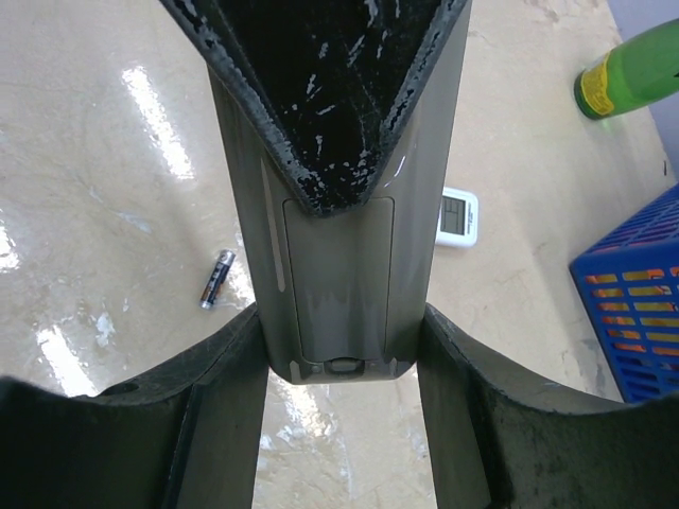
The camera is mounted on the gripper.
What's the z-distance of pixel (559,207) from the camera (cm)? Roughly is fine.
Roughly 43 cm.
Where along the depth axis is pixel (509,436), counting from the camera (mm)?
Roughly 62 mm.
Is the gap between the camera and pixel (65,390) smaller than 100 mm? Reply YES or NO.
NO.
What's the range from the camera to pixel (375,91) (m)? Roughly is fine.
Roughly 0.07 m.
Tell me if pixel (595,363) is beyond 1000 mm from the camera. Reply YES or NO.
NO.
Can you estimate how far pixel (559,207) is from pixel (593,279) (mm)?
Roughly 81 mm.
